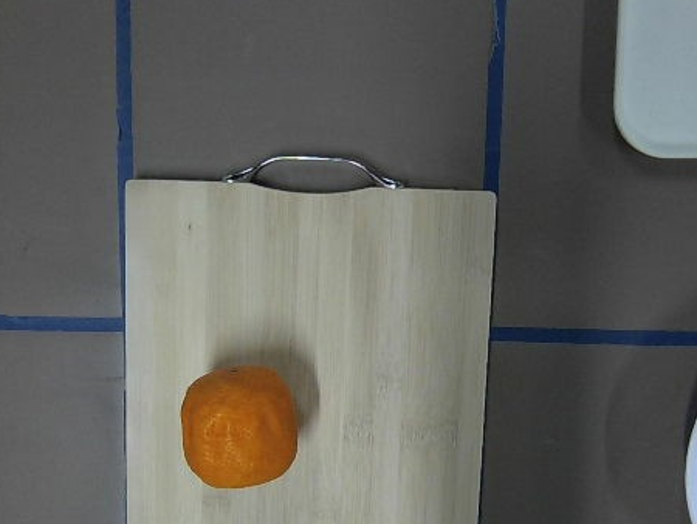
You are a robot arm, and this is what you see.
Where along the depth axis is pixel (318, 191), counting from the camera, in cm? No need to be exact. Write numbers in words.
Answer: forty-eight centimetres
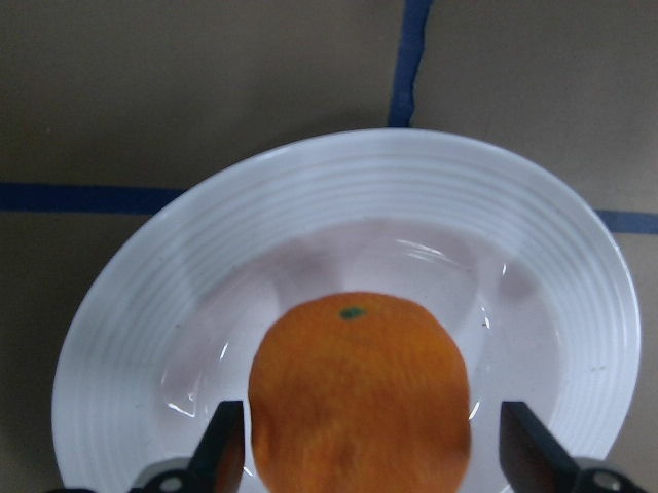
Where along the depth axis is pixel (524, 401), counting from the camera, in cm? No need to be exact. Write numbers in words.
Answer: twenty-one centimetres
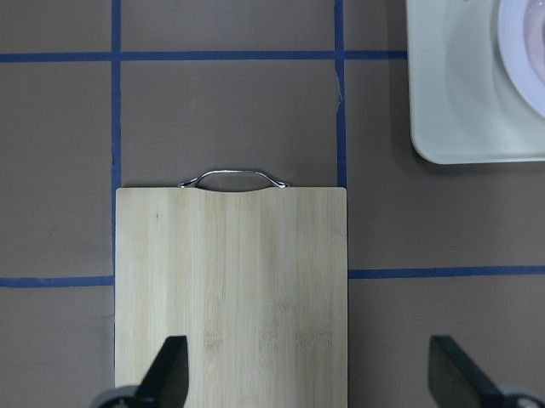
Where along the depth axis is pixel (262, 320), counting from the camera, in cm? No need to be exact. Write numbers in words.
Answer: forty-one centimetres
